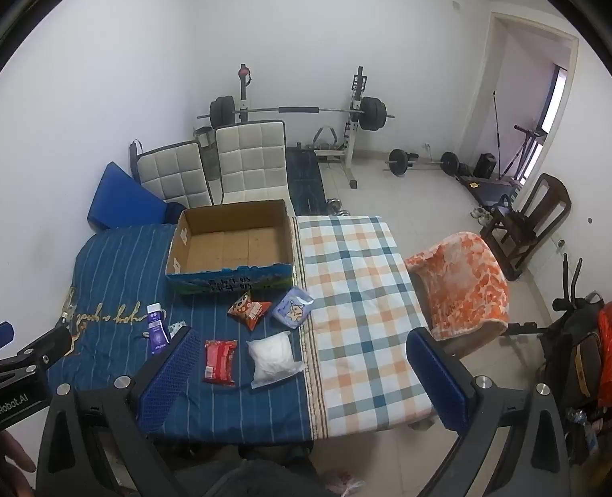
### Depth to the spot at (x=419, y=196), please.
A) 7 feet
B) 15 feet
A)

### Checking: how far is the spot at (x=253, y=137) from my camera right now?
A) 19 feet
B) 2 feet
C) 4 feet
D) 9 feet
C)

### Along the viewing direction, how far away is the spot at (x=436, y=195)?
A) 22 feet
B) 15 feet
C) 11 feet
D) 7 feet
D)

